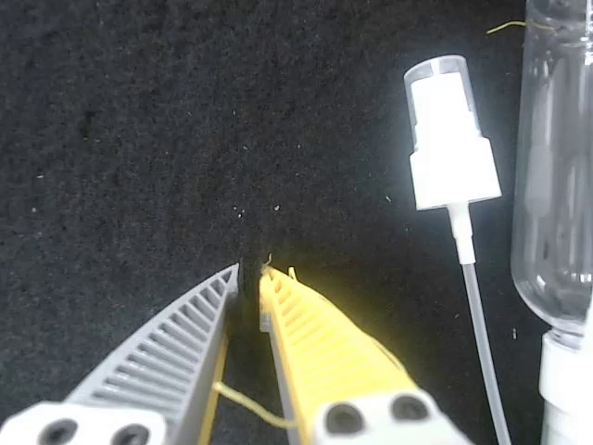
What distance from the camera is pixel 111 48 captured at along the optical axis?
0.13m

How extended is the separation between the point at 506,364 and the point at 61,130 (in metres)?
0.15

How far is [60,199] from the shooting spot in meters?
0.13

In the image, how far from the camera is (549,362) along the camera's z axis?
121 millimetres

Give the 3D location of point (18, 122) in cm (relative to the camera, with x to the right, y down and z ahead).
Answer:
(-8.2, -2.9, 12.9)

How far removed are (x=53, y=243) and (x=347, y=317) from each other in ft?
0.30

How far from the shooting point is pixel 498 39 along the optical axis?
0.14 m

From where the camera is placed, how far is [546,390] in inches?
4.81

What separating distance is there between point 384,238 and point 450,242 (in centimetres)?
2.1

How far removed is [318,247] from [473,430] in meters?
0.07

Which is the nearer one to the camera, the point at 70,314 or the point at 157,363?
the point at 157,363

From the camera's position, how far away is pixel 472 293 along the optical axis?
0.430ft

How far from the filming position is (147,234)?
12.9cm

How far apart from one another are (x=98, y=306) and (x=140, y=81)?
0.07 metres

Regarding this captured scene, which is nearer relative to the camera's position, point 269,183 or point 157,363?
point 157,363

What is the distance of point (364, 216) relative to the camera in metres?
0.13

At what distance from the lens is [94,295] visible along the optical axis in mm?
128

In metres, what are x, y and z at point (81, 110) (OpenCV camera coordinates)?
(-0.063, -0.033, 0.130)

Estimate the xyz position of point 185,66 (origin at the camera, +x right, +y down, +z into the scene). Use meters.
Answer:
(-0.031, -0.047, 0.132)

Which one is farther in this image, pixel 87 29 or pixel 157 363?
pixel 87 29

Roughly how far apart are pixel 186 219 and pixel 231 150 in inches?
0.99
